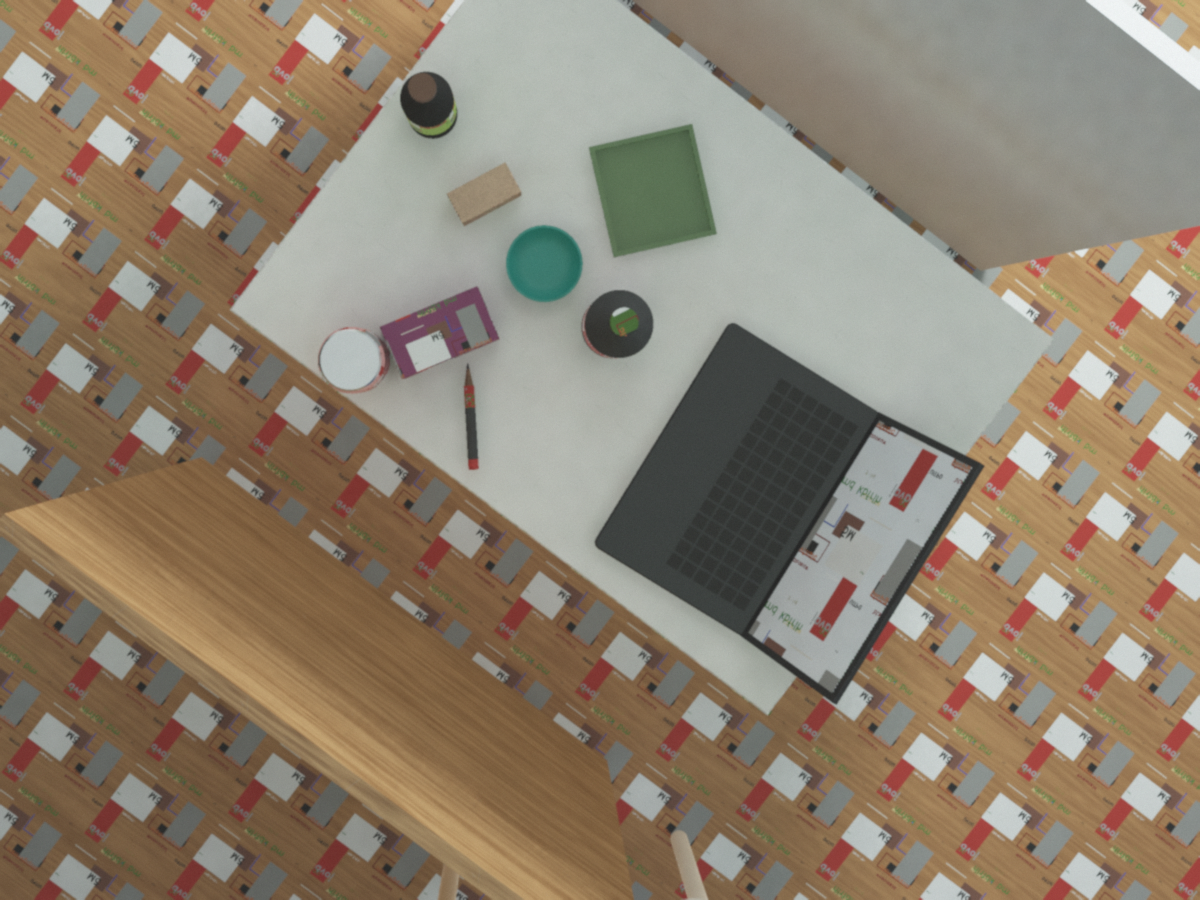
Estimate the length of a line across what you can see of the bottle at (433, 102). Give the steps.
Physical span ≈ 5.8 cm
Endpoints: (406, 116), (452, 93)
Span in the image = sqrt((452 - 406)^2 + (116 - 93)^2) = 51 px
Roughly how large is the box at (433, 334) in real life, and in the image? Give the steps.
Physical span ≈ 12.2 cm
Endpoints: (391, 353), (488, 312)
Span in the image = sqrt((488 - 391)^2 + (353 - 312)^2) = 105 px
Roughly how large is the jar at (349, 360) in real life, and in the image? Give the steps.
Physical span ≈ 8.2 cm
Endpoints: (318, 360), (389, 360)
Span in the image = 389 - 318 = 71 px
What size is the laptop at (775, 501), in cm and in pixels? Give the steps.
Physical span ≈ 35.8 cm
Endpoints: (662, 431), (910, 585)
Span in the image = sqrt((910 - 662)^2 + (585 - 431)^2) = 292 px
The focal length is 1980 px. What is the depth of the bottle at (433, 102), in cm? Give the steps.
Distance = focal length * physical span / span in the image = 1980 * 5.8 / 51 = 225.2 cm
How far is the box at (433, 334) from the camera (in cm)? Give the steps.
Distance = focal length * physical span / span in the image = 1980 * 12.2 / 105 = 230.1 cm
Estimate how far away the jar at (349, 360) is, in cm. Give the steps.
Distance = focal length * physical span / span in the image = 1980 * 8.2 / 71 = 228.7 cm
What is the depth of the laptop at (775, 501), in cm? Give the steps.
Distance = focal length * physical span / span in the image = 1980 * 35.8 / 292 = 242.8 cm
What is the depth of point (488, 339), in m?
2.31
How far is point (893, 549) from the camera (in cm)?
227.5
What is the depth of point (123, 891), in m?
3.27
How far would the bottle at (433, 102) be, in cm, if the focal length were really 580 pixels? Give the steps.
Distance = focal length * physical span / span in the image = 580 * 5.8 / 51 = 66.0 cm
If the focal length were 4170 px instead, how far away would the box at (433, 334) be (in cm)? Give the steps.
Distance = focal length * physical span / span in the image = 4170 * 12.2 / 105 = 484.5 cm
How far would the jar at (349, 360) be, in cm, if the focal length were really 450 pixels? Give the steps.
Distance = focal length * physical span / span in the image = 450 * 8.2 / 71 = 52.0 cm
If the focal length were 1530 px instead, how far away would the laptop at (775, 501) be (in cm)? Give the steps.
Distance = focal length * physical span / span in the image = 1530 * 35.8 / 292 = 187.6 cm
